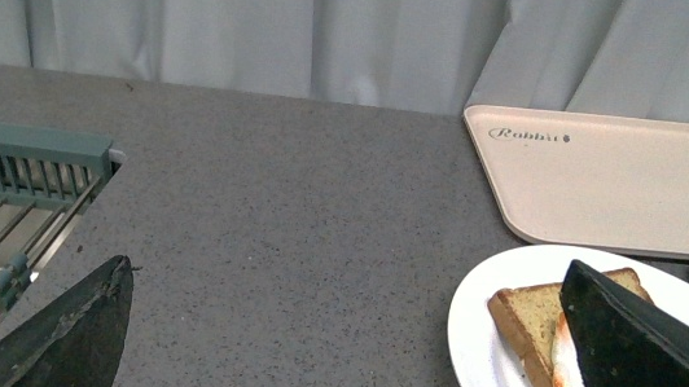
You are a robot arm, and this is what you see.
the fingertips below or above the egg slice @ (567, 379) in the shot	above
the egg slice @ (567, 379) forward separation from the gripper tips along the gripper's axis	13.0 centimeters
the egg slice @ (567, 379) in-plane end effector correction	right 15.6 centimeters and down 19.0 centimeters
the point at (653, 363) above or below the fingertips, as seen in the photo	below
